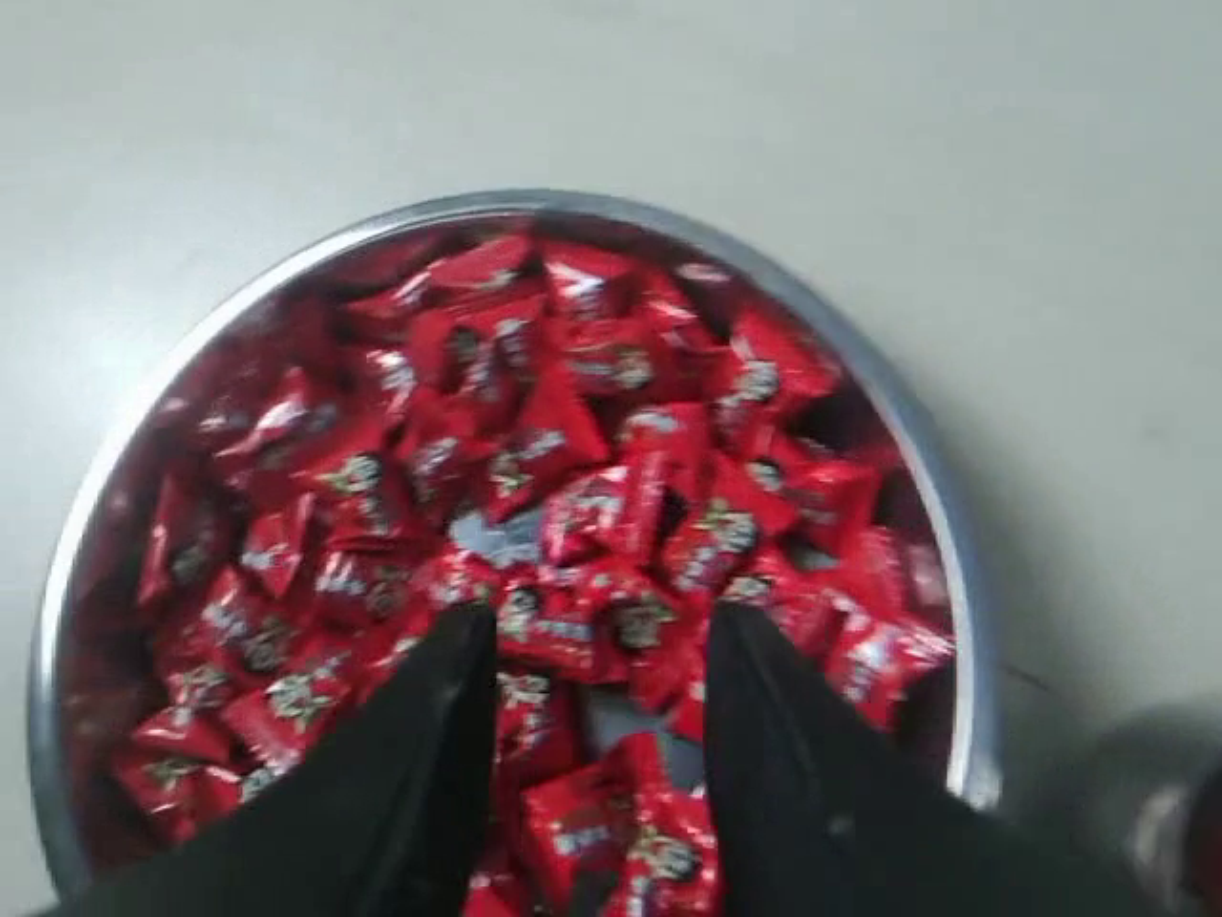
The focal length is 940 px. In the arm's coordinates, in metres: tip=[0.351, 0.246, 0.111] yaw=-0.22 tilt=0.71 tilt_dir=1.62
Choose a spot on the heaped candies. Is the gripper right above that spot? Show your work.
Heaped candies: at (575, 480)
Spot straight below the gripper: (709, 705)
Error right in the image ≈ -0.034 m
Error up in the image ≈ 0.057 m
Image right, in the arm's axes = (cos(yaw), sin(yaw)) = (cos(-0.22), sin(-0.22)) = (0.976, -0.218)
Image up, in the arm's axes = (-sin(yaw), cos(yaw)) = (0.218, 0.976)
Move = error right × image right + error up × image up = -0.034 × (0.976, -0.218) + 0.057 × (0.218, 0.976) = (-0.021, 0.063) m
Goal = tip + move = (0.351, 0.246) + (-0.021, 0.063) = (0.330, 0.309) m
Distance to move = √((-0.021)² + 0.063²) = 0.066 m
Lined up (within 0.02 m)? 0.066 ≥ 0.02, so no
